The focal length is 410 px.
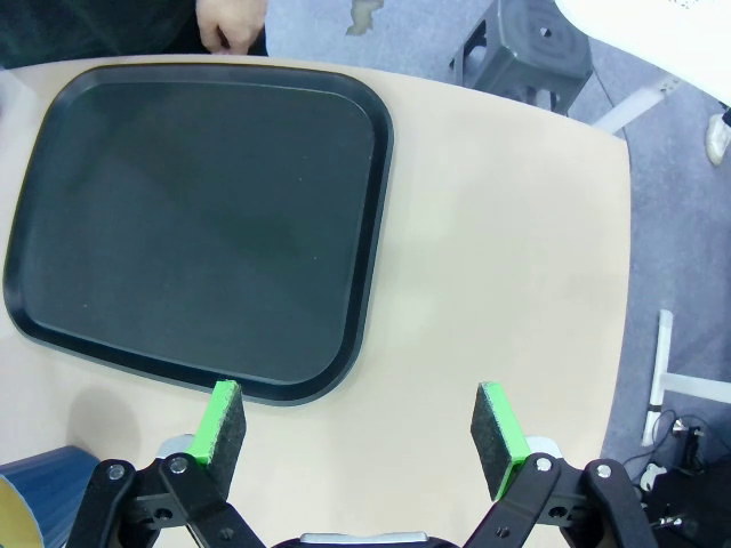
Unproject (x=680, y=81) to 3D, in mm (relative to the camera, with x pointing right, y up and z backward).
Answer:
(527, 341, -482)

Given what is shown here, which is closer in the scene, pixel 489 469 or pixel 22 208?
pixel 489 469

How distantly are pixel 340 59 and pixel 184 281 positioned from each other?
1138 millimetres

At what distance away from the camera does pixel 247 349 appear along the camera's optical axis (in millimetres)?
303

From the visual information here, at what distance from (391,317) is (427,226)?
7.7 cm

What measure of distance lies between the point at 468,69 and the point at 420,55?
0.192 metres

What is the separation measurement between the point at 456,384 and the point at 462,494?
9.8 centimetres

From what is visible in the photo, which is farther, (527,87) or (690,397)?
(690,397)

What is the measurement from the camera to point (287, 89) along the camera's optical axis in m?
0.316

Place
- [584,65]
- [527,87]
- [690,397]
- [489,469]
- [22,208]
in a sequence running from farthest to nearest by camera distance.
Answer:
[690,397], [527,87], [584,65], [22,208], [489,469]

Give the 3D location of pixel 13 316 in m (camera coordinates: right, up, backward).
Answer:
(-0.328, -0.030, -0.280)

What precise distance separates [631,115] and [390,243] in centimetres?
66.7

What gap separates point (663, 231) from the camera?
1201mm

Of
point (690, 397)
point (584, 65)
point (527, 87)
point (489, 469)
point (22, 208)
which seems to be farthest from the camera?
point (690, 397)

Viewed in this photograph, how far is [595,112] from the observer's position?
123.0 cm

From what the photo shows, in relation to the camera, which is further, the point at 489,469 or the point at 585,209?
the point at 585,209

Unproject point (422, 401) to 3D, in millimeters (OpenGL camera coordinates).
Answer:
(43, -91, -311)

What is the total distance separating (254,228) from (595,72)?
1.534m

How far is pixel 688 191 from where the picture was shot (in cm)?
122.4

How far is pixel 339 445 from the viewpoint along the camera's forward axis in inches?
12.03

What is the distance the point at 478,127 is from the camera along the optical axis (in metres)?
0.327

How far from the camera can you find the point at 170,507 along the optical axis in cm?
8.6

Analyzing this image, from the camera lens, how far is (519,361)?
317mm
